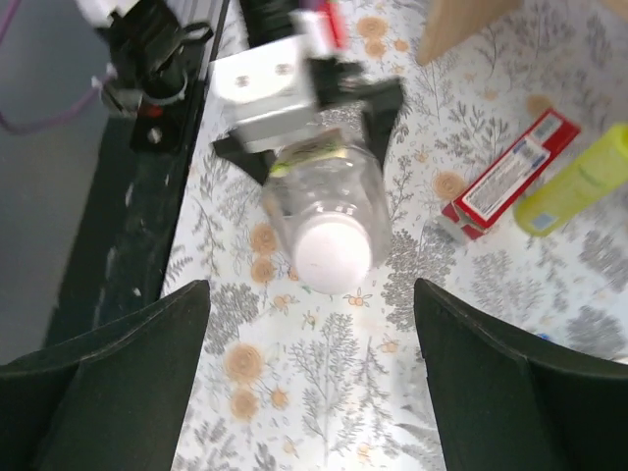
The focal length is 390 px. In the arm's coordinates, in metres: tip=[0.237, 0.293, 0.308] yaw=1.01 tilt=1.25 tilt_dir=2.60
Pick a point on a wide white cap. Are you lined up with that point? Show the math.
Wide white cap: pixel (332, 255)
Going straight down, the gripper lands at: (328, 354)
Error right in the picture ≈ 0.008 m
Error up in the picture ≈ 0.025 m
Picture right, in the arm's axes = (cos(yaw), sin(yaw)) = (cos(1.01), sin(1.01)) = (0.532, 0.847)
Picture up, in the arm's axes = (-sin(yaw), cos(yaw)) = (-0.847, 0.532)
Move = error right × picture right + error up × picture up = 0.008 × (0.532, 0.847) + 0.025 × (-0.847, 0.532) = (-0.017, 0.020) m
New position = tip + move = (0.237, 0.293) + (-0.017, 0.020) = (0.220, 0.313) m
Distance to move = √((-0.017)² + 0.020²) = 0.026 m
Lined up (within 0.02 m)? 0.026 ≥ 0.02, so no
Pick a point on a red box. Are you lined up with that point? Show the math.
Red box: pixel (467, 218)
Going straight down, the gripper lands at: (328, 354)
Error right in the picture ≈ 0.159 m
Error up in the picture ≈ 0.144 m
Picture right, in the arm's axes = (cos(yaw), sin(yaw)) = (cos(1.01), sin(1.01)) = (0.532, 0.847)
Picture up, in the arm's axes = (-sin(yaw), cos(yaw)) = (-0.847, 0.532)
Move = error right × picture right + error up × picture up = 0.159 × (0.532, 0.847) + 0.144 × (-0.847, 0.532) = (-0.037, 0.211) m
New position = tip + move = (0.237, 0.293) + (-0.037, 0.211) = (0.200, 0.504) m
Distance to move = √((-0.037)² + 0.211²) = 0.214 m
Lined up (within 0.02 m)? 0.214 ≥ 0.02, so no
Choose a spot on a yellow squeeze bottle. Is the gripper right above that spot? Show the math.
Yellow squeeze bottle: pixel (599, 171)
Going straight down, the gripper lands at: (328, 354)
Error right in the picture ≈ 0.241 m
Error up in the picture ≈ 0.142 m
Picture right, in the arm's axes = (cos(yaw), sin(yaw)) = (cos(1.01), sin(1.01)) = (0.532, 0.847)
Picture up, in the arm's axes = (-sin(yaw), cos(yaw)) = (-0.847, 0.532)
Move = error right × picture right + error up × picture up = 0.241 × (0.532, 0.847) + 0.142 × (-0.847, 0.532) = (0.008, 0.280) m
New position = tip + move = (0.237, 0.293) + (0.008, 0.280) = (0.245, 0.573) m
Distance to move = √(0.008² + 0.280²) = 0.280 m
Lined up (within 0.02 m)? 0.280 ≥ 0.02, so no
